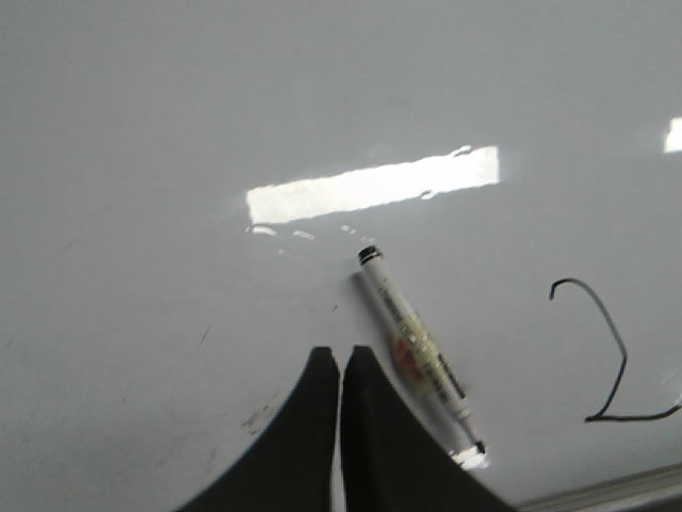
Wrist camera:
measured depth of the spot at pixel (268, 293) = 33.8 centimeters.
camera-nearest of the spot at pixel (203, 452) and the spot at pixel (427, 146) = The spot at pixel (203, 452).
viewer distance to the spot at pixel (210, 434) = 30.3 centimeters.
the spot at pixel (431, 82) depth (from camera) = 42.7 centimeters.
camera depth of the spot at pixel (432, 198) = 38.5 centimeters.
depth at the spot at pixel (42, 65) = 37.5 centimeters.
